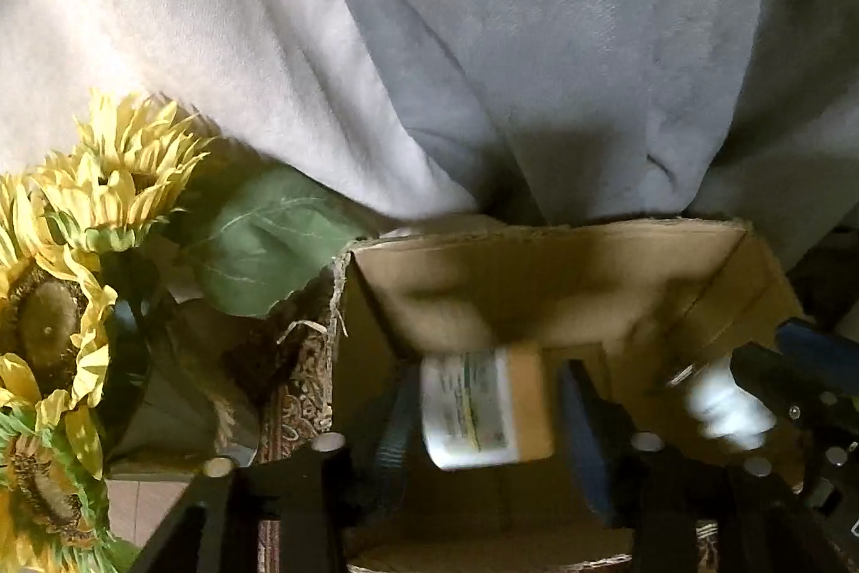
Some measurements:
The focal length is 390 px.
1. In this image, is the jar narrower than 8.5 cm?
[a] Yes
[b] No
a
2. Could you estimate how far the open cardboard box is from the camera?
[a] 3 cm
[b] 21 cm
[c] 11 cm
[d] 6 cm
b
